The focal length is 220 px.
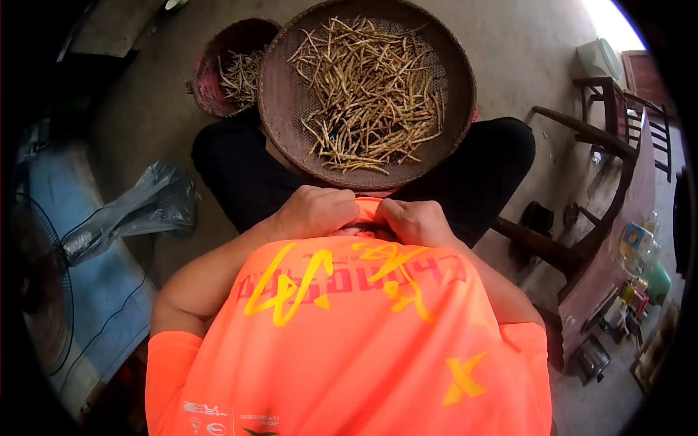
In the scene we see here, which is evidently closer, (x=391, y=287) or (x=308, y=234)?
(x=391, y=287)

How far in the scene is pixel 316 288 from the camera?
0.606ft

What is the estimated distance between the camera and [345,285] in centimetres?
19.2

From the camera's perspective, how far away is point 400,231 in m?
0.280

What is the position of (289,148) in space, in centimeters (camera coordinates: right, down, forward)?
(-13.5, -16.2, 45.9)

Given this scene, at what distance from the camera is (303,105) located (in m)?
0.464

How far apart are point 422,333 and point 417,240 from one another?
13.6 cm

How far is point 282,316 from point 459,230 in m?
0.342

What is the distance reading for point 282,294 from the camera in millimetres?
176

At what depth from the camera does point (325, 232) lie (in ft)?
0.886

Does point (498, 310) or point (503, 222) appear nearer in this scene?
point (498, 310)

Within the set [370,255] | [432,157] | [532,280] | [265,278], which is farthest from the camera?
[532,280]

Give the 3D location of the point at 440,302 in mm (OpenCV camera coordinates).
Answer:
(78, 70, 174)

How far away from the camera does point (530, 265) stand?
81.0 cm

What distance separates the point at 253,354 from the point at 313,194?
0.197 metres

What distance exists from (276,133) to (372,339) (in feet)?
1.463

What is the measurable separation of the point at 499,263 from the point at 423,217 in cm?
94.3

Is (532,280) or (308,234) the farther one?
(532,280)

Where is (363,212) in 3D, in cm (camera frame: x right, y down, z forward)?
(1.9, -1.5, 34.5)

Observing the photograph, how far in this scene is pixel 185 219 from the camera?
0.804 metres

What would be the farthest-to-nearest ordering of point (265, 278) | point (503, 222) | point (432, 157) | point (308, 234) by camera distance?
point (503, 222)
point (432, 157)
point (308, 234)
point (265, 278)

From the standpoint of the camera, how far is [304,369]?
125 mm

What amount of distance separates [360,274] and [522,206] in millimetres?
981
